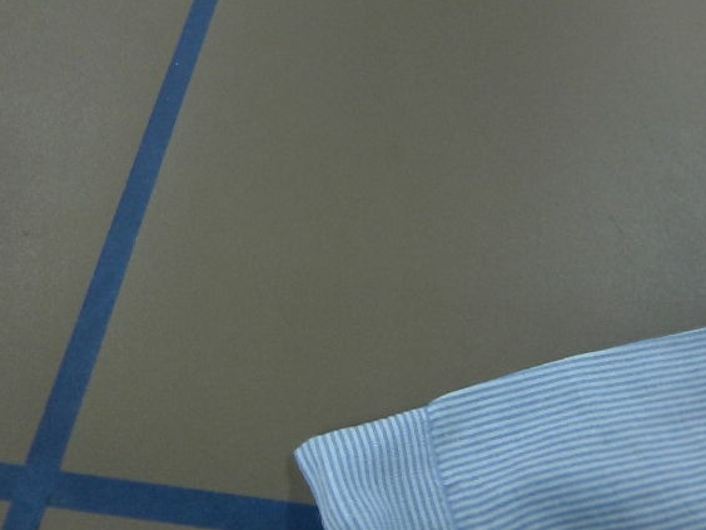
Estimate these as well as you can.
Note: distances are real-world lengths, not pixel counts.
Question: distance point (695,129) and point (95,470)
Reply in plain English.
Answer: The distance from point (695,129) to point (95,470) is 26.6 centimetres.

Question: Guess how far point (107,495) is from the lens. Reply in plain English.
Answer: From the lens, point (107,495) is about 16.9 centimetres away.

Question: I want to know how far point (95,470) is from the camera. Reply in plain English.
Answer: Looking through the camera, point (95,470) is about 17.1 centimetres away.

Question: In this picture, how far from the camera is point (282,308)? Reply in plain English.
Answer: The camera sees point (282,308) at a depth of 19.8 centimetres.

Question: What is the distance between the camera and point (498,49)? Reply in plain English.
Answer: The depth of point (498,49) is 26.1 centimetres.

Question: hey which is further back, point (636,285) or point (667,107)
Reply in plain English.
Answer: Out of point (636,285) and point (667,107), the one further from the camera is point (667,107).

